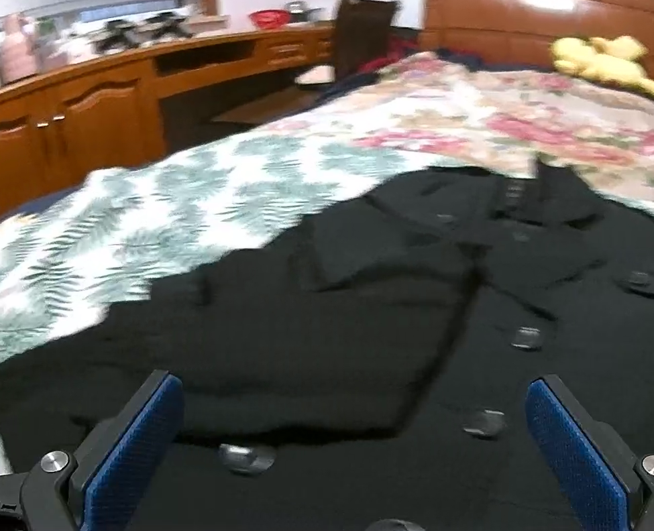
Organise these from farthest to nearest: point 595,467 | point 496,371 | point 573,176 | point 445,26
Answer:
point 445,26 > point 573,176 > point 496,371 > point 595,467

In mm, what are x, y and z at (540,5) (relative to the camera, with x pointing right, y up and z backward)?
(923, 1150, -1375)

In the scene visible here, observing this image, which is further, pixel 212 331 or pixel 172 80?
pixel 172 80

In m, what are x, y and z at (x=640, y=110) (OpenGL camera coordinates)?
(1.069, 0.531, -1.039)

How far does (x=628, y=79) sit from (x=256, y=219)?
152.5 centimetres

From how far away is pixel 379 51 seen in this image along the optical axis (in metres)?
1.496

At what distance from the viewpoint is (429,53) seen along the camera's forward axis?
4.965ft

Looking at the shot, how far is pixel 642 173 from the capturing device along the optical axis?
1.977ft

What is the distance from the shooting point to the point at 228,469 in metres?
0.194

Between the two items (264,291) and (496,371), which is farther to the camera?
(264,291)

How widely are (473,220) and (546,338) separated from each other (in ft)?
0.647

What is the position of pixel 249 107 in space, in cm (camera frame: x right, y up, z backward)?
(-31.9, 63.0, -155.3)

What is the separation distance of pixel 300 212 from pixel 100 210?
0.264 metres

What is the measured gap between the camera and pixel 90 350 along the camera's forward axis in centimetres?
24.7

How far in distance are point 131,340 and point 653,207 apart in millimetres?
674

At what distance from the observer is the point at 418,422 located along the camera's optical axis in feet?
0.727

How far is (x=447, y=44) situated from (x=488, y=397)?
1862mm

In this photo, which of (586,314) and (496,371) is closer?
(496,371)

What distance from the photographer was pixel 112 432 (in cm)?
8.1

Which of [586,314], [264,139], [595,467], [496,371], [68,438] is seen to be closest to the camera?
[595,467]

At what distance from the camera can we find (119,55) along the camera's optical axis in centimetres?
104.9

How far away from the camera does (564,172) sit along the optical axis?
1.698 ft

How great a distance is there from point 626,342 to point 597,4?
179.4 centimetres
